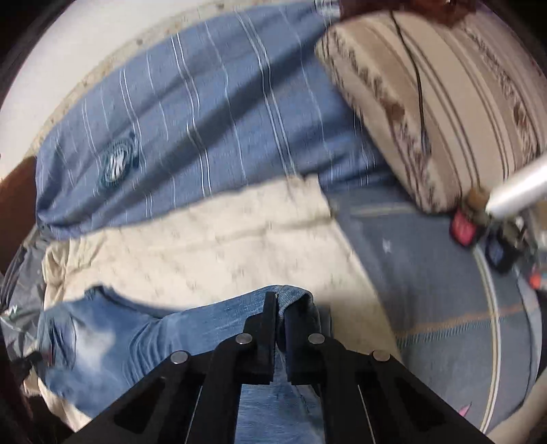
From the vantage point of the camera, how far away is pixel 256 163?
14.47 inches

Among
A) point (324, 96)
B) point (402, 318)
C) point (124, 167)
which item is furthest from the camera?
point (124, 167)

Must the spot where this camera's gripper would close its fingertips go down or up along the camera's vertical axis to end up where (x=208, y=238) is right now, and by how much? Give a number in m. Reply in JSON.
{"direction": "up", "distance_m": 0.039}

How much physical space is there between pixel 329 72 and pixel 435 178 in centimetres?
21.1

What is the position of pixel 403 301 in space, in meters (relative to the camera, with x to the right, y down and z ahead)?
(0.141, 0.068, 0.197)

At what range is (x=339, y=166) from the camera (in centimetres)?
37.6

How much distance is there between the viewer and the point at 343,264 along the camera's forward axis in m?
0.24

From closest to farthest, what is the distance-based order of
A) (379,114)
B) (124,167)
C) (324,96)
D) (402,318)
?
(402,318), (379,114), (324,96), (124,167)

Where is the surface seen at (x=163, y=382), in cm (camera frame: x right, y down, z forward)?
(-4.0, 5.0, 5.3)

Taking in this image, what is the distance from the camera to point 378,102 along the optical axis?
196 millimetres

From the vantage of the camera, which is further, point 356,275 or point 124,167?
point 124,167

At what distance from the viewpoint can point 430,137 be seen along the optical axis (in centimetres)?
19.3

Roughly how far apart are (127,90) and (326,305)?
597mm

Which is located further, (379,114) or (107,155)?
(107,155)

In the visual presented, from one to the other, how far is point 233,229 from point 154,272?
15.5cm

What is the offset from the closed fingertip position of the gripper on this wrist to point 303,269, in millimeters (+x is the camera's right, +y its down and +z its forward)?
(30, -1, 119)

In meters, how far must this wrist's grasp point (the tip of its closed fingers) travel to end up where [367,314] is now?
0.12

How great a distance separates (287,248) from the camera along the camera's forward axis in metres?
0.27

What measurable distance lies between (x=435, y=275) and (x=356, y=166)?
0.832 ft

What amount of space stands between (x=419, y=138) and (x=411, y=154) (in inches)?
1.07

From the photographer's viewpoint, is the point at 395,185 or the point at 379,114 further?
the point at 395,185

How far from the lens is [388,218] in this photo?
286 mm

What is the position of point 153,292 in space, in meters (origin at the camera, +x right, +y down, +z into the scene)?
(-0.187, 0.078, 0.269)

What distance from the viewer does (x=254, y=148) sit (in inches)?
14.27

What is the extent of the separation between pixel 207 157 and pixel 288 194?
0.19 metres

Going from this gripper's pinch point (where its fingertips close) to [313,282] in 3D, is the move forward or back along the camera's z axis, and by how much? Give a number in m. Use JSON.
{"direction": "forward", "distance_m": 0.105}

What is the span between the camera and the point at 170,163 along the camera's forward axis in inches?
14.68
